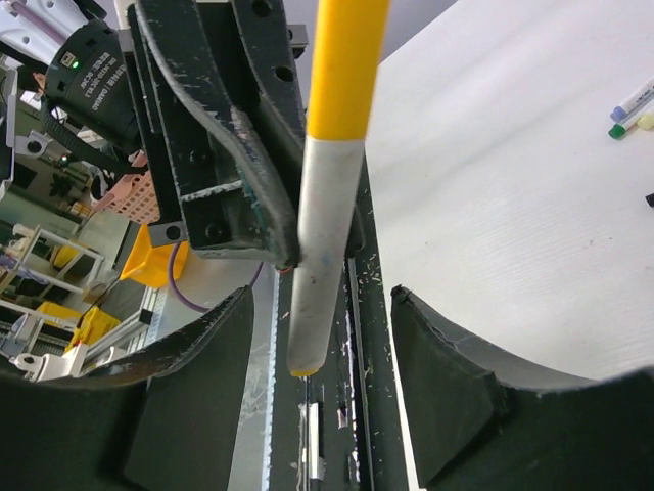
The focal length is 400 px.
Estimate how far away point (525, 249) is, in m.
0.337
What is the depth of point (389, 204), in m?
0.486
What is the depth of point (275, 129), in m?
0.128
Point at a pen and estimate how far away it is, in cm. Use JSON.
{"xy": [351, 26], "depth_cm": 6.5}
